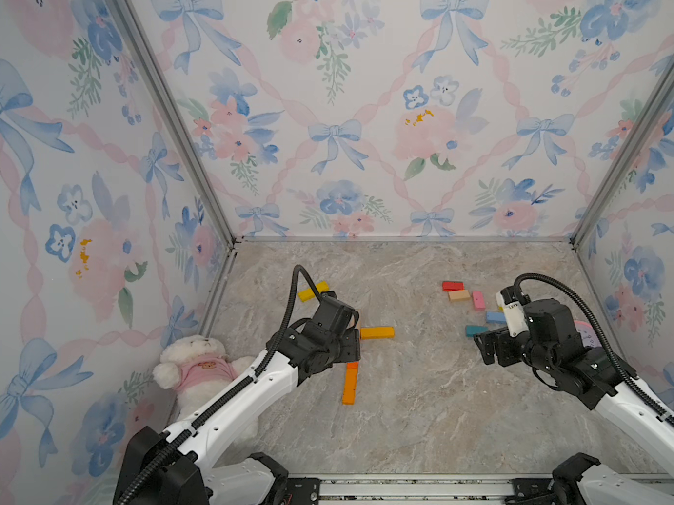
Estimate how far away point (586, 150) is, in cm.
101.5
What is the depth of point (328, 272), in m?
1.139
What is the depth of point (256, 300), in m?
1.071
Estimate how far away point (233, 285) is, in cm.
111.0
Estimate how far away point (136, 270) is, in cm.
79.3
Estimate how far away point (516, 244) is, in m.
1.218
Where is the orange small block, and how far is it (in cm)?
(349, 390), 89.6 cm
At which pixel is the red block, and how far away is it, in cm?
(447, 285), 110.9 cm
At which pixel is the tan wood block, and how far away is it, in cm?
(455, 295), 107.1 cm
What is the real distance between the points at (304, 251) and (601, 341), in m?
0.902
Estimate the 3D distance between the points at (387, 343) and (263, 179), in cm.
60.8
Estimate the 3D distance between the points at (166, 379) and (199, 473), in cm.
45.3
